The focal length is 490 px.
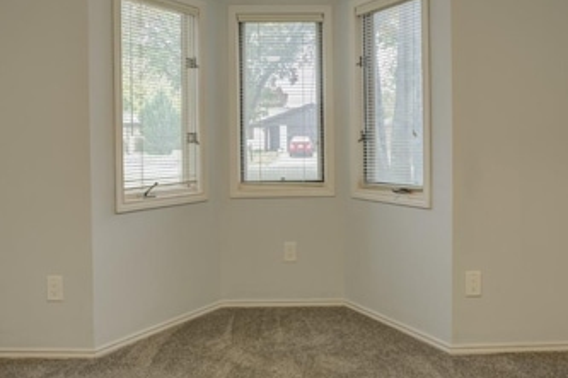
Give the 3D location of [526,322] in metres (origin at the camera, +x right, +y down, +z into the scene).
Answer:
(1.27, 0.69, 2.69)

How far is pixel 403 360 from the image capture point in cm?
259

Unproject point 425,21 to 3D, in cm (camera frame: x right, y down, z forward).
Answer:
(78, -93, 263)

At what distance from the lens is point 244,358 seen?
260 cm

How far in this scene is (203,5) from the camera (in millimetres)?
3048

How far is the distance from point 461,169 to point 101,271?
197 centimetres

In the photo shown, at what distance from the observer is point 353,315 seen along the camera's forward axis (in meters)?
3.17

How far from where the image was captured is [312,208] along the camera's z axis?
332 centimetres

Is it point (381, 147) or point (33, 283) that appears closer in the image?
point (33, 283)

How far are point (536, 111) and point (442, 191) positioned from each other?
0.64 meters

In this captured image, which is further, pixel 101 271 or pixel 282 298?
pixel 282 298

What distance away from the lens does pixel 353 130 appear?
3.17m

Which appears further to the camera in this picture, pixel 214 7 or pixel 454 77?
pixel 214 7

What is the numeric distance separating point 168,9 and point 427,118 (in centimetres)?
168

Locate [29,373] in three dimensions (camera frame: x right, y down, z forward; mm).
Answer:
(-1236, 886, 2453)

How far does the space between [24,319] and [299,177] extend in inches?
71.1

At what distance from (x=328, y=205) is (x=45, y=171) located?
5.74ft

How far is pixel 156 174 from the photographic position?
116 inches

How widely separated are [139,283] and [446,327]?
1.69 m

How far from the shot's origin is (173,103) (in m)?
2.99

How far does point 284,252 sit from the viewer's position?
3.33 metres
